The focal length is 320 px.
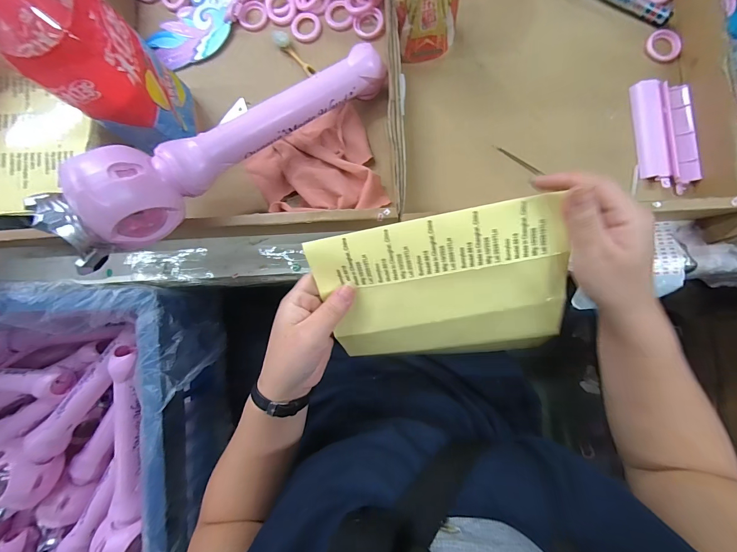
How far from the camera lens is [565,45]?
0.387 meters

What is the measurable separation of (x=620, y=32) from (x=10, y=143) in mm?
729

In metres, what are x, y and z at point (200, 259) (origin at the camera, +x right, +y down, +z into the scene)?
(-0.211, -0.021, 0.405)

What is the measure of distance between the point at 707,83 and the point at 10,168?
0.782 metres

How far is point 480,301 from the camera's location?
285mm

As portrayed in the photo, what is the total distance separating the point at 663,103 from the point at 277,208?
0.450 metres

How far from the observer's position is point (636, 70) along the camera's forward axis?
378mm

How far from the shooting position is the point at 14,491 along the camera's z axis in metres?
0.447

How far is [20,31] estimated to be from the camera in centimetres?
28.0

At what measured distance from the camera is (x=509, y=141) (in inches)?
14.96

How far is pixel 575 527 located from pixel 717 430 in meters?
0.188

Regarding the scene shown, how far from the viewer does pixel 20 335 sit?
21.00 inches

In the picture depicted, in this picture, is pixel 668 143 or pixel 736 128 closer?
pixel 736 128

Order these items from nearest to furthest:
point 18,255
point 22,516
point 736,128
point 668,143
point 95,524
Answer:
point 736,128 < point 668,143 < point 18,255 < point 95,524 < point 22,516

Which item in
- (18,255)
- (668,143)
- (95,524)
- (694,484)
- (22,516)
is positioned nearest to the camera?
(694,484)

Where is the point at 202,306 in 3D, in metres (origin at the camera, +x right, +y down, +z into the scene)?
(-0.245, 0.045, 0.477)

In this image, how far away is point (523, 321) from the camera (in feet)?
0.991

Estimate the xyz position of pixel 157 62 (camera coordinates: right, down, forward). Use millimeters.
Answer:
(-222, -225, 340)

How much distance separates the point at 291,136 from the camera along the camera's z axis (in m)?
0.391

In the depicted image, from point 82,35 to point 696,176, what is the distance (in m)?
0.604

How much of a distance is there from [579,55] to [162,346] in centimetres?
60.0

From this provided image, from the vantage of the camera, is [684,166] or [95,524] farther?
[95,524]
